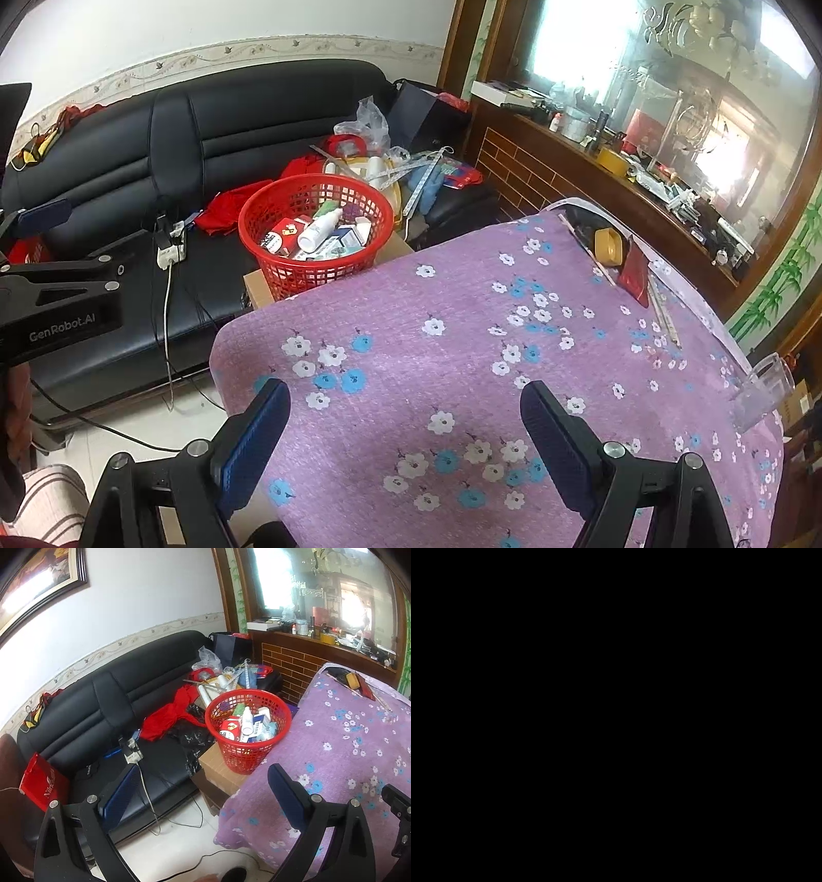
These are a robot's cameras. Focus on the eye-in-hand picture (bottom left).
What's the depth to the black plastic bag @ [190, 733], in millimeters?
827 millimeters
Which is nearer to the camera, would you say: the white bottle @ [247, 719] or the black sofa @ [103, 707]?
the white bottle
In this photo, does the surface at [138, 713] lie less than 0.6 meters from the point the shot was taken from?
no
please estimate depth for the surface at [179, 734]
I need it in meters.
0.833 meters
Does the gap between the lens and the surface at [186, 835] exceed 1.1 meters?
no
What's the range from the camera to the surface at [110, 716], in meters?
0.881 meters
